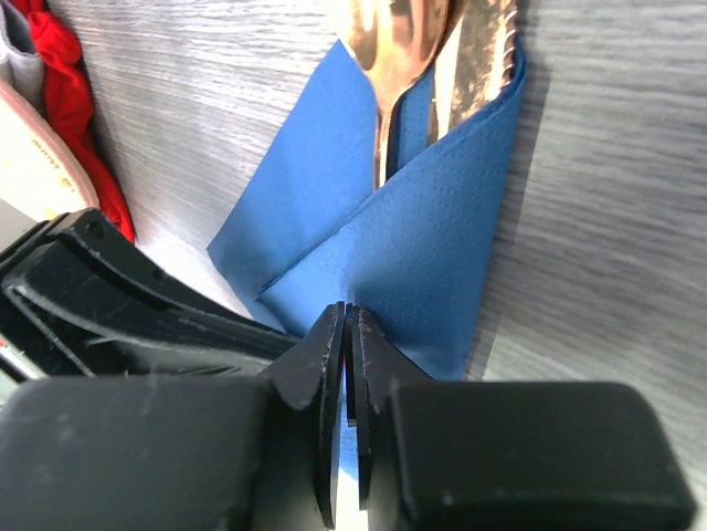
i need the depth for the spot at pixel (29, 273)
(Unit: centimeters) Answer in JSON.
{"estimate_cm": 14.6}
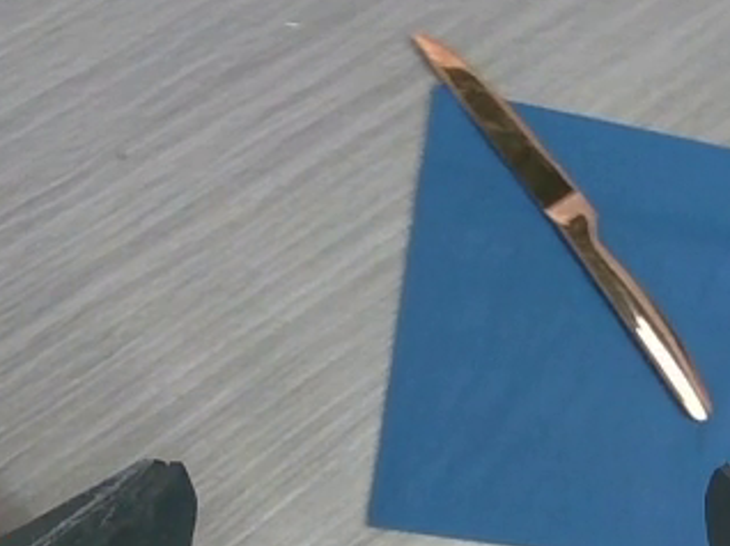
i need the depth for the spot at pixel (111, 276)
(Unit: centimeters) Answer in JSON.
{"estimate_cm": 38.8}
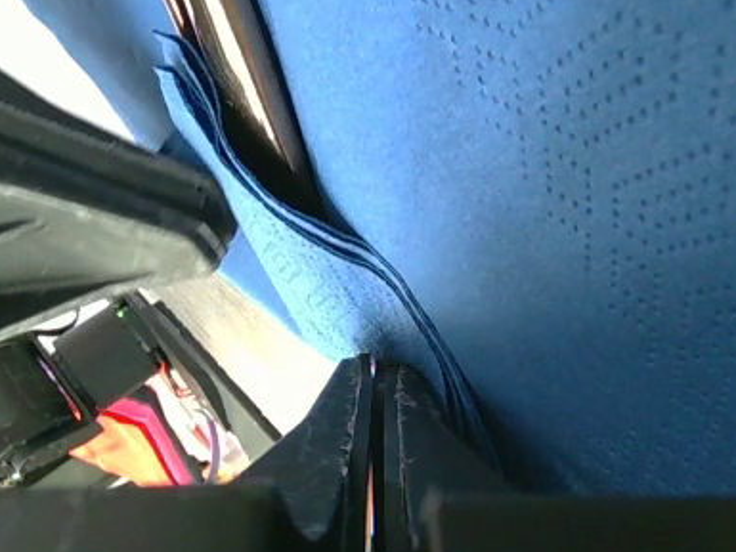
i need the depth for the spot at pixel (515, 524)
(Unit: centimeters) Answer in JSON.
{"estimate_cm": 3.3}
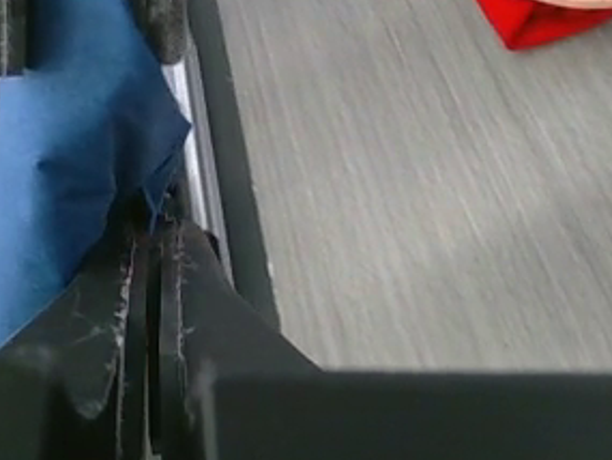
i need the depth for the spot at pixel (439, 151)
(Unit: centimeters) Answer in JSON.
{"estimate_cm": 46.5}
